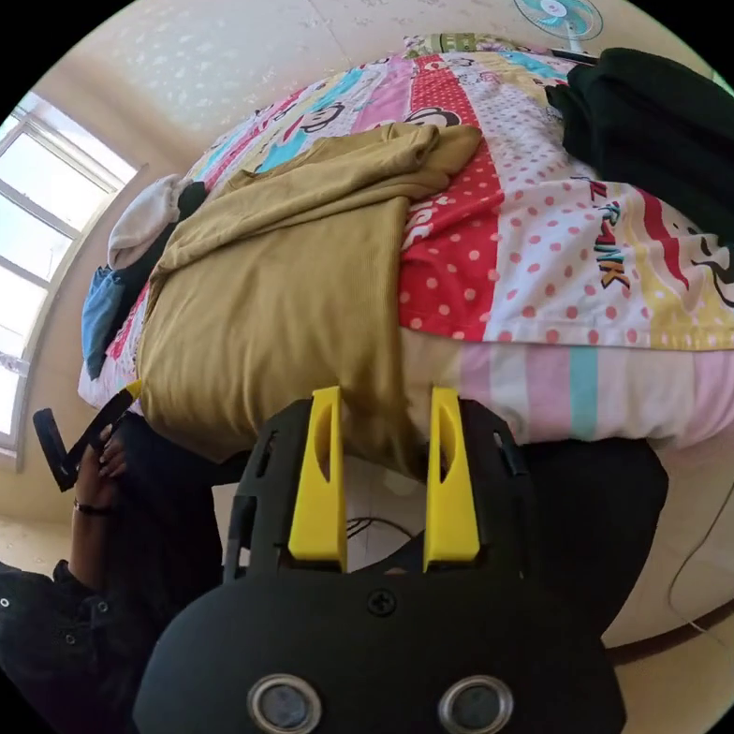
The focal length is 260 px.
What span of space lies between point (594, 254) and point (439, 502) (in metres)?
0.205

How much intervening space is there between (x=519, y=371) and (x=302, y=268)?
204 millimetres

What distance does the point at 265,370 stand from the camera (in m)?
0.221

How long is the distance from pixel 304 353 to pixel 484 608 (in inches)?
7.74

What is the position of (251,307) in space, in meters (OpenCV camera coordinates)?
(-0.116, -0.062, 0.250)

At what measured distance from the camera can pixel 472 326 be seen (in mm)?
161

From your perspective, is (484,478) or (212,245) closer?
(484,478)

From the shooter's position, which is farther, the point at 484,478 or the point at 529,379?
the point at 529,379

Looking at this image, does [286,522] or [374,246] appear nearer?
[286,522]

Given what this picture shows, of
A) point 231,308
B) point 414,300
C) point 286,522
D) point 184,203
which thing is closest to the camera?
point 286,522

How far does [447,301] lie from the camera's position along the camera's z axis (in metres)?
0.173

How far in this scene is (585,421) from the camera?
13.4cm

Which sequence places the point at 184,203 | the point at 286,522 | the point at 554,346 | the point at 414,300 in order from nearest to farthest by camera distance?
the point at 286,522 → the point at 554,346 → the point at 414,300 → the point at 184,203

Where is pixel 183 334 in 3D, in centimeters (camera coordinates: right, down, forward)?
(-23.7, -4.8, 29.4)

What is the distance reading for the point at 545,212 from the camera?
16.2 centimetres

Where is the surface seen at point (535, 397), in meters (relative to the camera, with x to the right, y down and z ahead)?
(0.107, 0.017, 0.146)

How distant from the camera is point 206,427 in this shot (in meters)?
0.286

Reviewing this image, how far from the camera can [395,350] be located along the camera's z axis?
18.0 cm

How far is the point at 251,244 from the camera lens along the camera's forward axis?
0.310 m

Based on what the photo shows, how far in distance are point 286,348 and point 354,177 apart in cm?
18.3

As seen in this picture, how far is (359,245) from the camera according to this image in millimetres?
214

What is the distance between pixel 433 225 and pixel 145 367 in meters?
0.450

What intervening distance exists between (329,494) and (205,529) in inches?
19.84
